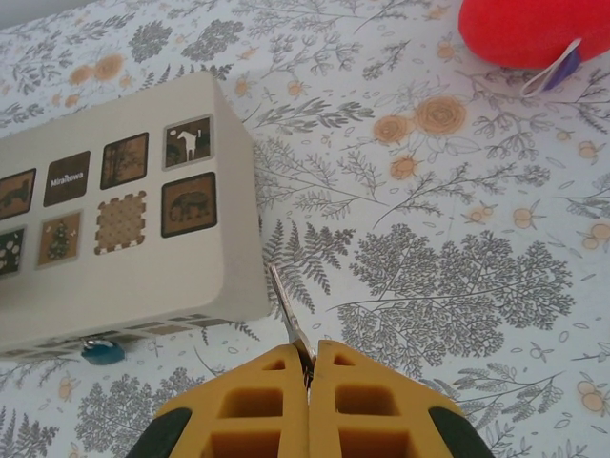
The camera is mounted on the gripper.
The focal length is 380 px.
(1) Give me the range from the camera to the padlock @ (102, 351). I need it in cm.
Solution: 27.5 centimeters.
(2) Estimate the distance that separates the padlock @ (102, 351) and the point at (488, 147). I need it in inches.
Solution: 13.0 inches.
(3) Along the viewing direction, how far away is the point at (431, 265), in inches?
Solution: 10.6 inches.
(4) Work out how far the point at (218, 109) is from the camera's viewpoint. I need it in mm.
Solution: 269 millimeters.
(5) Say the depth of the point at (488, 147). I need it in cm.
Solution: 28.9 centimeters.
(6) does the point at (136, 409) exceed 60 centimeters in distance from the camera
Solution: Nope.
